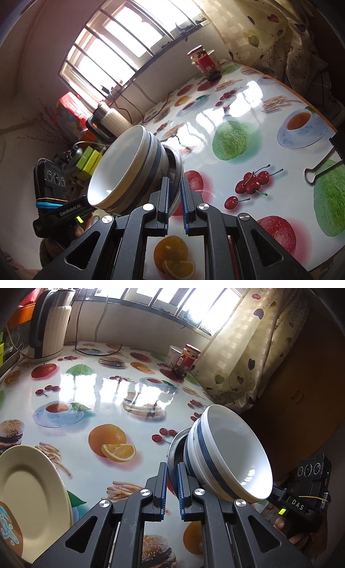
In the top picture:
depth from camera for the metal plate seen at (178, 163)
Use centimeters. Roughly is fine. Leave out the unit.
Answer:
14
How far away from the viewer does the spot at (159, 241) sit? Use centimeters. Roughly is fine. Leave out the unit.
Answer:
17
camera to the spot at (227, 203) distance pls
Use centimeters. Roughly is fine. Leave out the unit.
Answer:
15
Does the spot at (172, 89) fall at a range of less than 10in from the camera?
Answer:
No.
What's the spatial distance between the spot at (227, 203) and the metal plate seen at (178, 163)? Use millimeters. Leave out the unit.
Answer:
85
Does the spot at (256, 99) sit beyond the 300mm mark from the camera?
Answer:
No.
